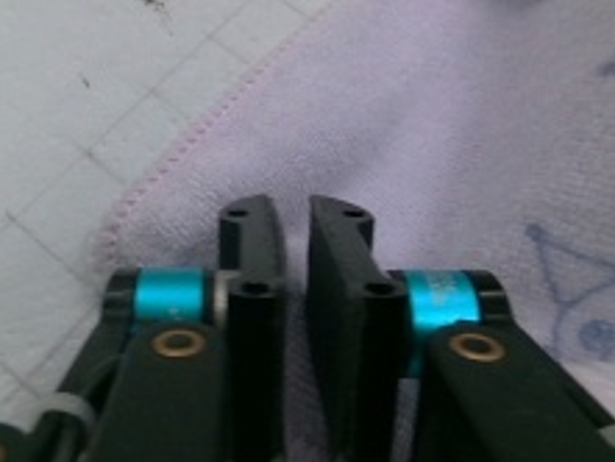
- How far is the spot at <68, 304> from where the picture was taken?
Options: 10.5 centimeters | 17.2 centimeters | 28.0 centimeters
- 10.5 centimeters
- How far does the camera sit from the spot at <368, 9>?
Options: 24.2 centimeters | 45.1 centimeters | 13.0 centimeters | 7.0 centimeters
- 13.0 centimeters
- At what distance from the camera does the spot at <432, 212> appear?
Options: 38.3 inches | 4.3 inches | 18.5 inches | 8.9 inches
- 4.3 inches
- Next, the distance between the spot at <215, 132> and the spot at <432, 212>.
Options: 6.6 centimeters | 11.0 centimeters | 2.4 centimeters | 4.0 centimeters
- 4.0 centimeters
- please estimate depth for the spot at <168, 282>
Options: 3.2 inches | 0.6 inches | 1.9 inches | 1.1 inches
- 3.2 inches
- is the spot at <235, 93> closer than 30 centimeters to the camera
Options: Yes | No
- Yes
